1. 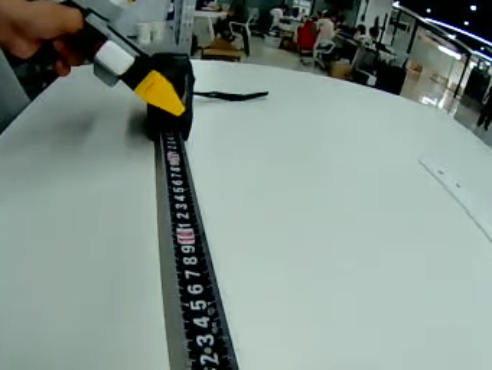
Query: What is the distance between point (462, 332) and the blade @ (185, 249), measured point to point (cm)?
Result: 22 centimeters.
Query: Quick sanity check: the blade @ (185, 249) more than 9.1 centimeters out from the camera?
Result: Yes.
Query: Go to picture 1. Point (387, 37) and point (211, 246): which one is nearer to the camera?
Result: Point (211, 246).
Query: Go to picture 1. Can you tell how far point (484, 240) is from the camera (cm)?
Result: 29 centimeters.
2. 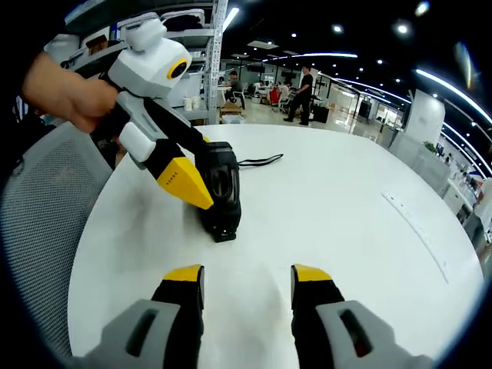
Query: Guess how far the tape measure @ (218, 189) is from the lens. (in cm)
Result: 16 centimeters.
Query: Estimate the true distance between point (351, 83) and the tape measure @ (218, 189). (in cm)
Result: 712 centimeters.
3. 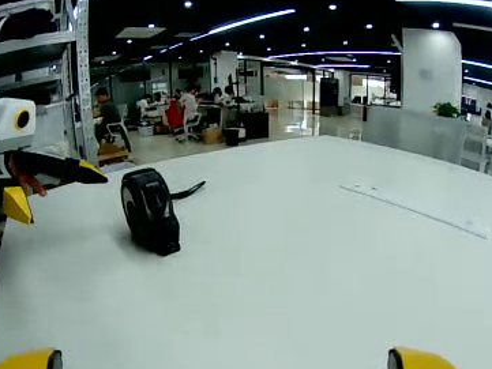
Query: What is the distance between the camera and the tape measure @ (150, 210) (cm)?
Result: 31 centimeters.
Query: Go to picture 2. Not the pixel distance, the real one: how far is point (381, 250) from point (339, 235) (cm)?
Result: 8 centimeters.
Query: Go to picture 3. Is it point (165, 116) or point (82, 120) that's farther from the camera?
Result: Point (165, 116).
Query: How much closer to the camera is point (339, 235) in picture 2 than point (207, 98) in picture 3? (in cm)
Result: 559 centimeters.
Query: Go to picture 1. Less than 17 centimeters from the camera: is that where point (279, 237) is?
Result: No.
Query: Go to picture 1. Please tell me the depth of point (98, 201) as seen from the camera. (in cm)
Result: 22 centimeters.
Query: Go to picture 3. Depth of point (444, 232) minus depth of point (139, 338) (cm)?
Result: 17 centimeters.
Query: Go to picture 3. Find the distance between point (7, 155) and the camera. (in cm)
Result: 26 centimeters.
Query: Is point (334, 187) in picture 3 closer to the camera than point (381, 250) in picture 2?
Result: No.
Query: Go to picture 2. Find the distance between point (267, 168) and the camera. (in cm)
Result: 32 centimeters.
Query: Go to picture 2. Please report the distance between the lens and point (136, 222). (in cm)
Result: 18 centimeters.
